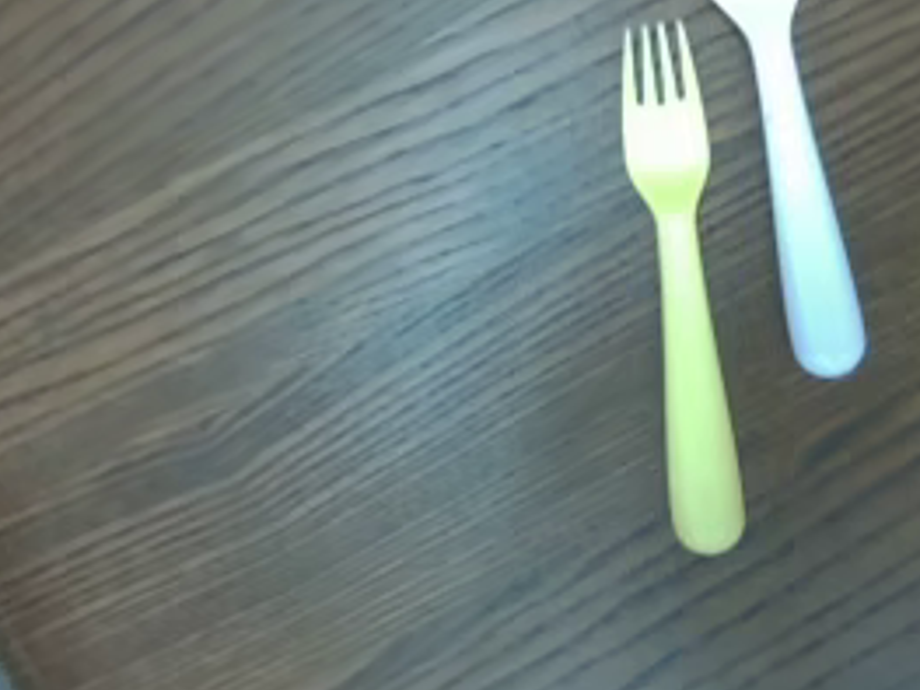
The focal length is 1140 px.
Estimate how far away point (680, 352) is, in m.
0.347
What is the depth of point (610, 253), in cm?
35.4
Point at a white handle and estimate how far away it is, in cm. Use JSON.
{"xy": [813, 253], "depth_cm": 34.2}
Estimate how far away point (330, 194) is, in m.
0.362
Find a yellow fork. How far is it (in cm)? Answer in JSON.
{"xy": [666, 127], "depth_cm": 34.6}
